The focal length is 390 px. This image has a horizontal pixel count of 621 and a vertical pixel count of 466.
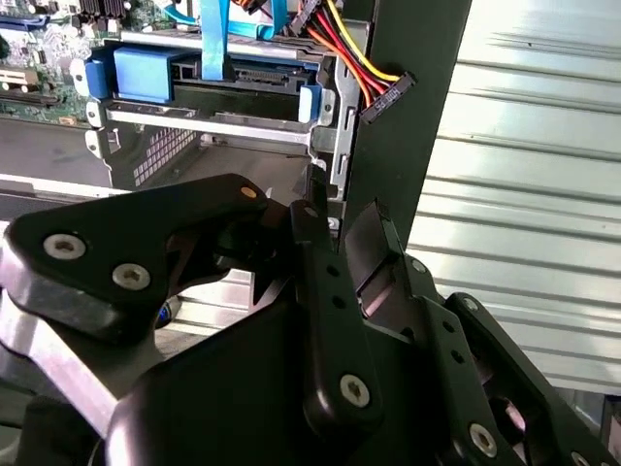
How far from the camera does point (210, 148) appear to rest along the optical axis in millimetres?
357

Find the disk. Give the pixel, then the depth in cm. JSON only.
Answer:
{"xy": [242, 92], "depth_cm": 18.9}

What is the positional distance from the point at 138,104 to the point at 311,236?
0.15 meters

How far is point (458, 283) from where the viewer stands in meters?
0.42

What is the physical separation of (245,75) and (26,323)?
0.15 metres

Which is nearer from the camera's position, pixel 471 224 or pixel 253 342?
pixel 253 342

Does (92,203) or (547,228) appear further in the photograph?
(547,228)

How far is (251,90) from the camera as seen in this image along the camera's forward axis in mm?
189

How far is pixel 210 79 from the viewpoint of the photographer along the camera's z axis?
0.478ft

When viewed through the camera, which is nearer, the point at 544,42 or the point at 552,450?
the point at 552,450

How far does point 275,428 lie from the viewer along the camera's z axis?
61 millimetres

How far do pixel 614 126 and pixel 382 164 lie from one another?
27.3cm

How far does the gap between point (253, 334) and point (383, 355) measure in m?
0.03

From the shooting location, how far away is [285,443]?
0.06m

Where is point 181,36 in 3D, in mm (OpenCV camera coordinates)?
(-62, -95, 186)

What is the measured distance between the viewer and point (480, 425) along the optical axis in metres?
0.07

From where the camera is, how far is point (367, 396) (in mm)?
65

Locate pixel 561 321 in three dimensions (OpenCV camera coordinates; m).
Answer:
(0.289, 0.104, 0.436)
